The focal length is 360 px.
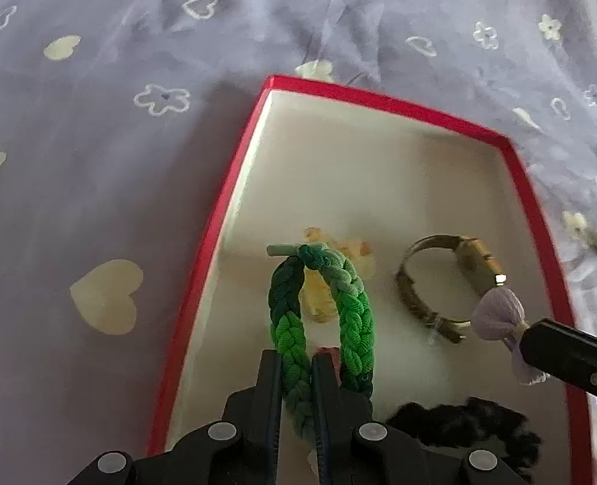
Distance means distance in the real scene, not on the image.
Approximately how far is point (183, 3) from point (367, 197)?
0.930 ft

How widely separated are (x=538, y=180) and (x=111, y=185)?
0.355m

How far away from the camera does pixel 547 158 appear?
31.1 centimetres

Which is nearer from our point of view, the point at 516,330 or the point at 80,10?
the point at 516,330

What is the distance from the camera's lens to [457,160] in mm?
271

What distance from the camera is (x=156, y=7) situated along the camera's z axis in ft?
0.974

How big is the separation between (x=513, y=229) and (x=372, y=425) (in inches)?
8.72

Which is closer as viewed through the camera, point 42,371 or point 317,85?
point 42,371

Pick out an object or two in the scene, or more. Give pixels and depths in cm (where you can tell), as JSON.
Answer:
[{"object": "green braided hair tie", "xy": [350, 319]}, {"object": "red-rimmed white tray", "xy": [218, 213], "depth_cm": 17.9}, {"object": "black scrunchie", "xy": [475, 426], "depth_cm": 13.4}]

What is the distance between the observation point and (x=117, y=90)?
23.4 cm

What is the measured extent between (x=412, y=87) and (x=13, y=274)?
35.5 cm

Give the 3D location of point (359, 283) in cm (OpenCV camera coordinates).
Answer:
(2.3, 1.5, 13.5)

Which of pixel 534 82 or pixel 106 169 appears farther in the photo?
pixel 534 82

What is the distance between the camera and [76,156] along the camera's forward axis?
0.640 ft

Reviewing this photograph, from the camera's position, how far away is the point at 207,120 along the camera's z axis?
23.8 centimetres

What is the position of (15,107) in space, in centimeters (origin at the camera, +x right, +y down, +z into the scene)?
(-22.1, -11.2, 20.5)

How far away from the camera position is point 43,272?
15.1cm

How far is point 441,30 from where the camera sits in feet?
1.237
